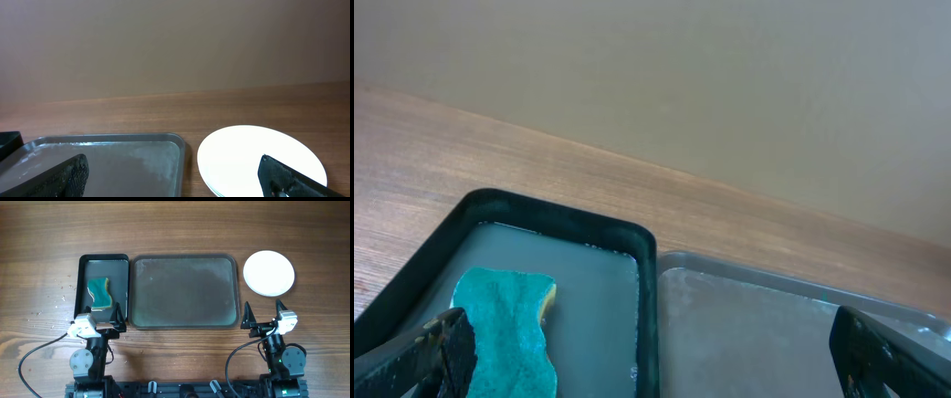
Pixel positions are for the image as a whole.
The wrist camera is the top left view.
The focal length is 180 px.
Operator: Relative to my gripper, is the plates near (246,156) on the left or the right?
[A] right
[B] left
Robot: [A] right
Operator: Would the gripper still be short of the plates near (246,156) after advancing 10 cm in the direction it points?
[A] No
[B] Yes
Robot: [B] Yes
